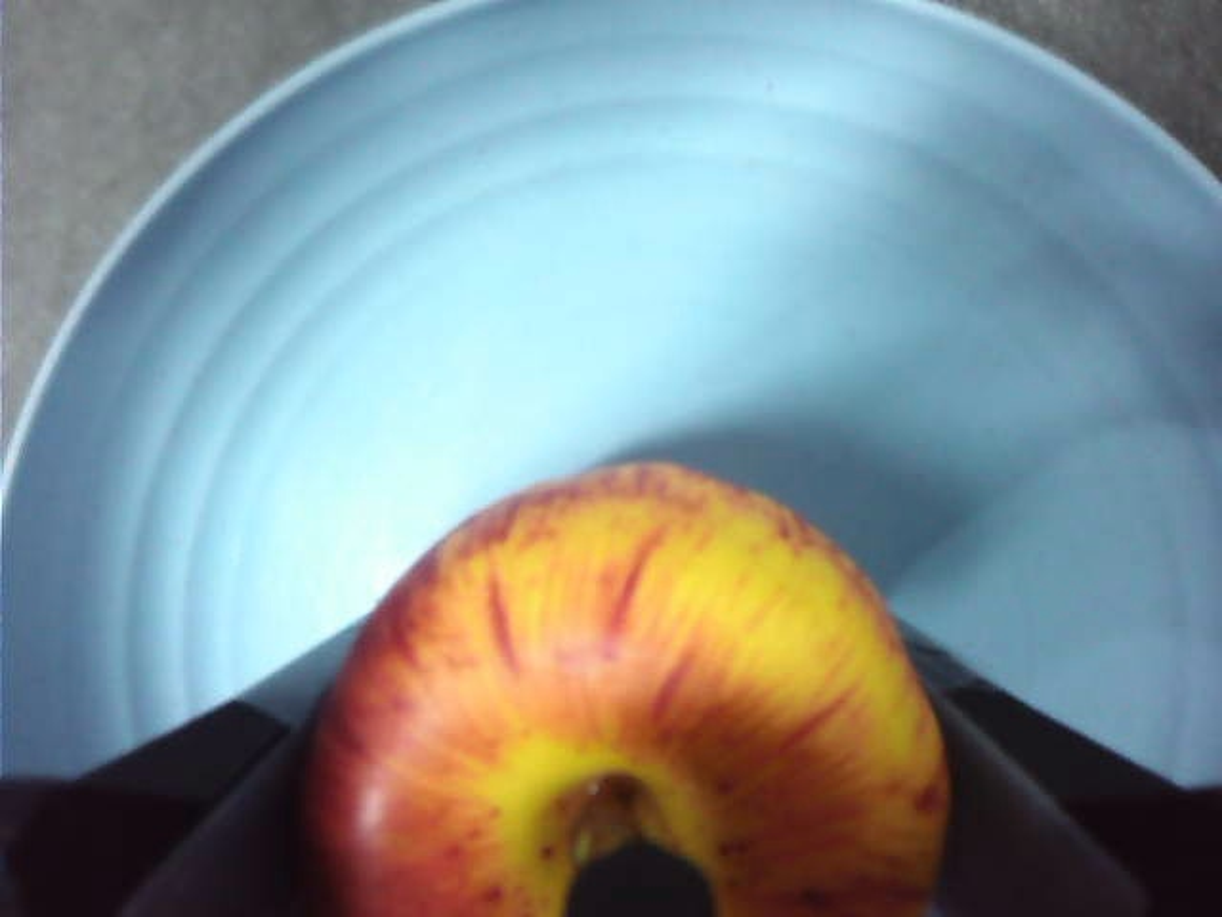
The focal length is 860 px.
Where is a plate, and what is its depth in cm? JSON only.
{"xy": [842, 256], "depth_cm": 13.3}
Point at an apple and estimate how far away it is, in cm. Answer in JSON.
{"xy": [634, 654], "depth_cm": 7.6}
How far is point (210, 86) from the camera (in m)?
0.138
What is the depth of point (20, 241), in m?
0.142
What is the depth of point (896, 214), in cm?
13.1
